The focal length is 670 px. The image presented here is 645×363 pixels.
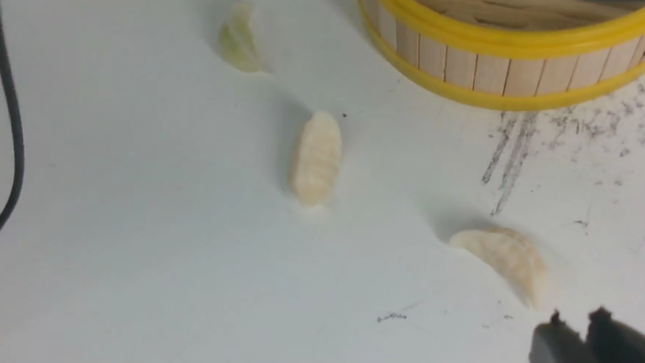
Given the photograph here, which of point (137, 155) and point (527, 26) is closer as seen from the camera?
point (527, 26)

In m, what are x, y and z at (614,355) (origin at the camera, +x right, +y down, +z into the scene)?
(0.042, 0.025, 0.096)

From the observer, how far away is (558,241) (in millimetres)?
385

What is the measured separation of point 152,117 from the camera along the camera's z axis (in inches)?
18.32

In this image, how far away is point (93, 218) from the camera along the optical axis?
43.6cm

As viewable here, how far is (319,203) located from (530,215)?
0.125m

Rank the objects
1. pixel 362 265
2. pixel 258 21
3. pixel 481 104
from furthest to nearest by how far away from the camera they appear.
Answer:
pixel 258 21 > pixel 481 104 > pixel 362 265

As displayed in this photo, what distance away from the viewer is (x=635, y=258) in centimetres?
37.5

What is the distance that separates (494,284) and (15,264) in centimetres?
30.0

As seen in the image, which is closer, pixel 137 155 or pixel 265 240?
pixel 265 240

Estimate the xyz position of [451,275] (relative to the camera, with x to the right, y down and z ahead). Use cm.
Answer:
(7.4, 5.4, 38.5)

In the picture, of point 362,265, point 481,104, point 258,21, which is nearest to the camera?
point 362,265

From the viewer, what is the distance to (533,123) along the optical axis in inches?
16.57

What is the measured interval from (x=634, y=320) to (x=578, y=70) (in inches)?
5.63

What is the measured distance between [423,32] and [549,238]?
14.0 centimetres

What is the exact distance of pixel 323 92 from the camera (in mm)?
454

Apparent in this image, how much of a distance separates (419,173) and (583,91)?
4.32 inches

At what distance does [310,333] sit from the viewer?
0.382m

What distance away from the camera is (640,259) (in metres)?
0.374

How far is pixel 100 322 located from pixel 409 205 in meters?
0.201

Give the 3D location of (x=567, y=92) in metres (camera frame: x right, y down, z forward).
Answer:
(0.148, -0.053, 0.411)

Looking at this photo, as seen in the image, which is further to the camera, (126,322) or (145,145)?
(145,145)

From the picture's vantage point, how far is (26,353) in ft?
1.316
